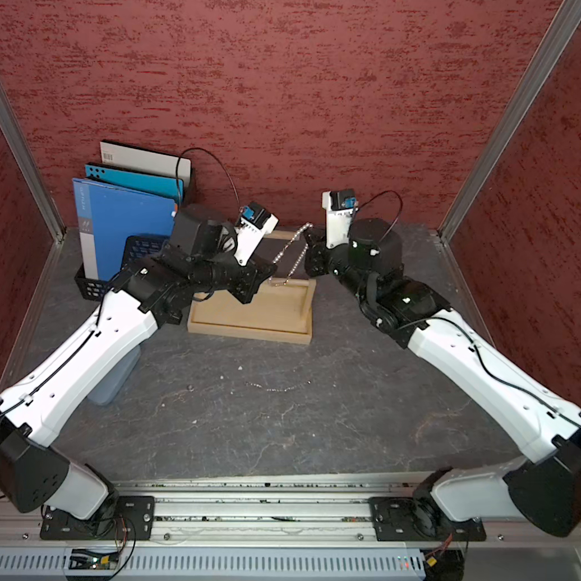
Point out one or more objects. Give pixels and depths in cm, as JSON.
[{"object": "aluminium front rail", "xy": [290, 542], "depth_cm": 74.7}, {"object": "teal folder", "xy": [153, 185], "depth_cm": 94.8}]
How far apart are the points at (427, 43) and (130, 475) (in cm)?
107.5
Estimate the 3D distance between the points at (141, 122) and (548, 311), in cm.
101.1
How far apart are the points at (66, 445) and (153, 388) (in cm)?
20.5
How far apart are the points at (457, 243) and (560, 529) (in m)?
0.947
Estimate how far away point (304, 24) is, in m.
0.818
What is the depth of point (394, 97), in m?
0.944
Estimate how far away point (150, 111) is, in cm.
96.3
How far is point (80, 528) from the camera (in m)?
0.690
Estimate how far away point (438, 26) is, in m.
0.824
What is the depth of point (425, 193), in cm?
117.3
